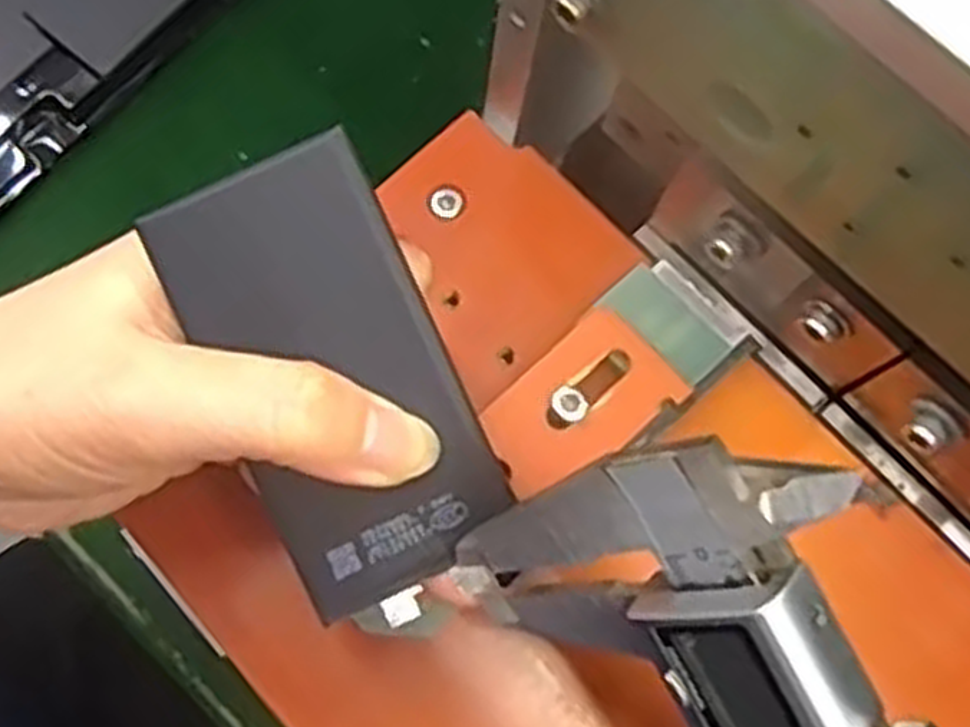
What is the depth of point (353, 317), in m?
0.216
